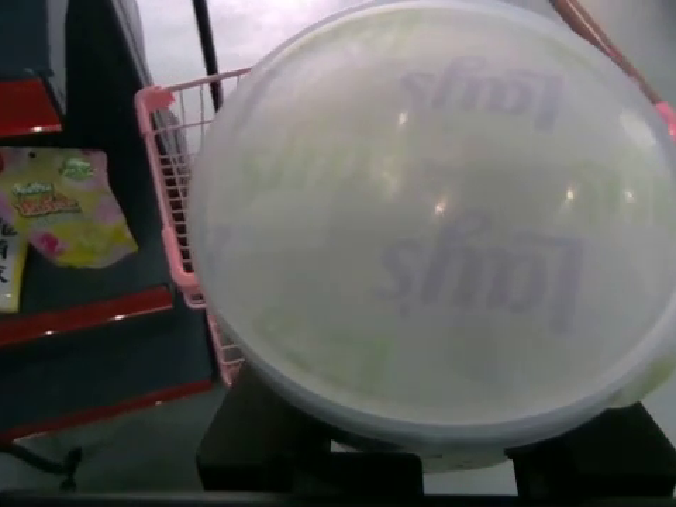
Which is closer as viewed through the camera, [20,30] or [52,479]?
[20,30]

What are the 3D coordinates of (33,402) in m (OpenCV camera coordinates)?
(-0.632, 0.310, 1.009)

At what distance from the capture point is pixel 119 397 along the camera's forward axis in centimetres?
103.0

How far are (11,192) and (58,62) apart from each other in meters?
0.31

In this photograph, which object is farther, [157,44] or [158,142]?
[157,44]

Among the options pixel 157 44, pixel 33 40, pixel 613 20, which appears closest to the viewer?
pixel 33 40

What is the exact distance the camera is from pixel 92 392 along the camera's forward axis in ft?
3.37

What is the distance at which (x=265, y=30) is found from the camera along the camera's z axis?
1.92m

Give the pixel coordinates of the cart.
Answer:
[178,183]

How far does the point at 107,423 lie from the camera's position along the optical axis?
1121mm

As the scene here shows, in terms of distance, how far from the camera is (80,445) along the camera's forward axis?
109.8cm

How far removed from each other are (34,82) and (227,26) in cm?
173.9

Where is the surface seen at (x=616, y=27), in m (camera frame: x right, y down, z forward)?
(1.360, -1.108, 2.159)

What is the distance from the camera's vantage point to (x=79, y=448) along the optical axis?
1.10 m

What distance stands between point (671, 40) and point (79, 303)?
275.7 cm

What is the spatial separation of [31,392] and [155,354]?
24.6 centimetres

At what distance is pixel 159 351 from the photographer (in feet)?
3.52

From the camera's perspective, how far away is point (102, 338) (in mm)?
1064
